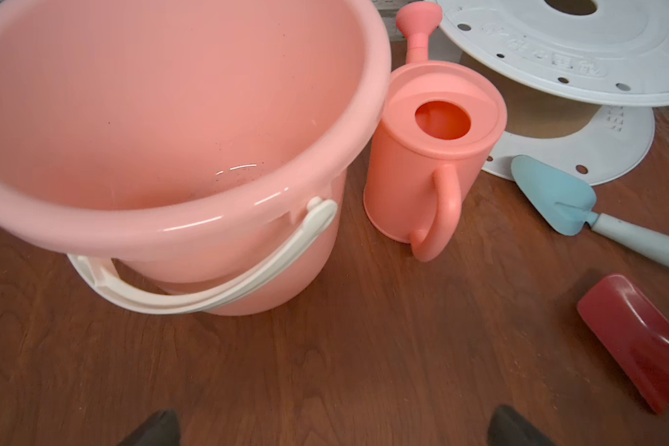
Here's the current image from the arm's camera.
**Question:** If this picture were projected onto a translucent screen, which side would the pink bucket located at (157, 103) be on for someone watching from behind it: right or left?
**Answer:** right

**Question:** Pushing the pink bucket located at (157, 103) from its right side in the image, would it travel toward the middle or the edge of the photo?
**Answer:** the edge

